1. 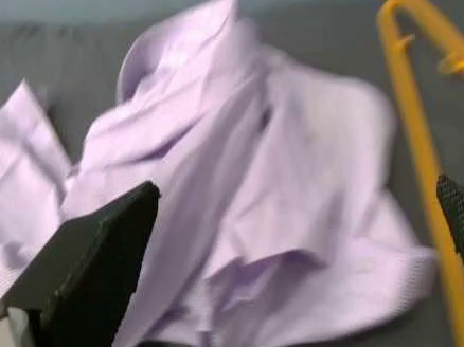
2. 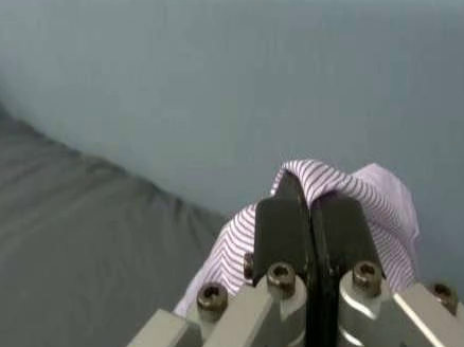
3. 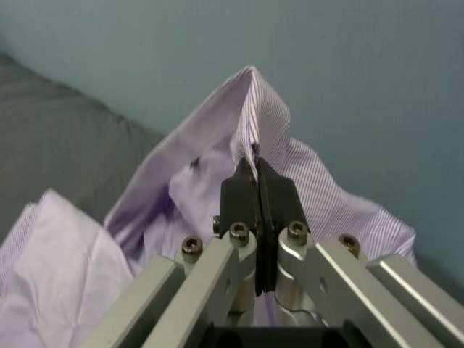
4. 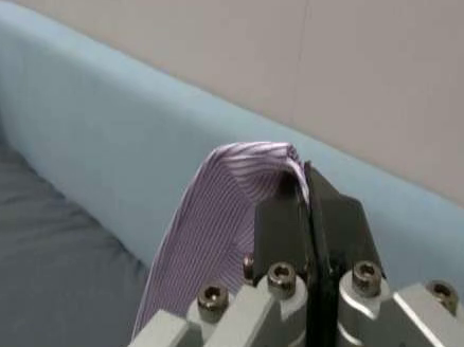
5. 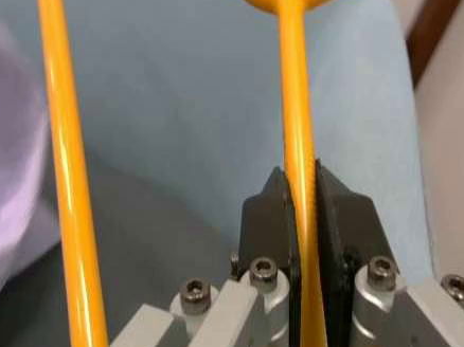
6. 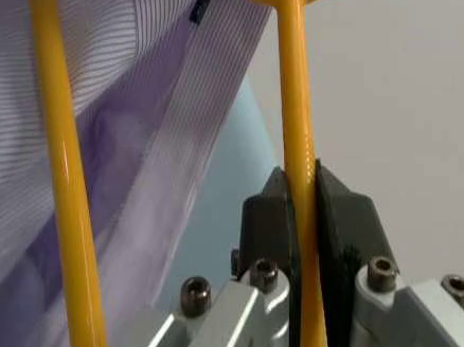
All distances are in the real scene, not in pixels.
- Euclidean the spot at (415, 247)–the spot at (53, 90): 57.5 centimeters
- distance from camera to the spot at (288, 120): 12.8 centimeters
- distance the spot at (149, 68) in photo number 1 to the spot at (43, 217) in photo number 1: 16.4 centimeters
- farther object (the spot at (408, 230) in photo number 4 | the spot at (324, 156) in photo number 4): the spot at (324, 156) in photo number 4
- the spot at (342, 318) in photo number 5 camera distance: 9.1 centimeters
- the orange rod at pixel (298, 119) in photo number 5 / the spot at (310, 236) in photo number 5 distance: 3.7 centimeters
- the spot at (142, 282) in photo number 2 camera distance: 62.9 centimeters
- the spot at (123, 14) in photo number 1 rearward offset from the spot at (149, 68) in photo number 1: 28.5 centimeters
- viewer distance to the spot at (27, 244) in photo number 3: 35.1 centimeters
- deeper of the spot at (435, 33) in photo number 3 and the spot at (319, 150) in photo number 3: the spot at (319, 150) in photo number 3
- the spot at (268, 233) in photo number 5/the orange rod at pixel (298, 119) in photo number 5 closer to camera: the spot at (268, 233) in photo number 5
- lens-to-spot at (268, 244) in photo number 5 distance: 9.9 centimeters
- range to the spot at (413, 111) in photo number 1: 32.8 centimeters
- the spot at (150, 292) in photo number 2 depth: 61.0 centimeters
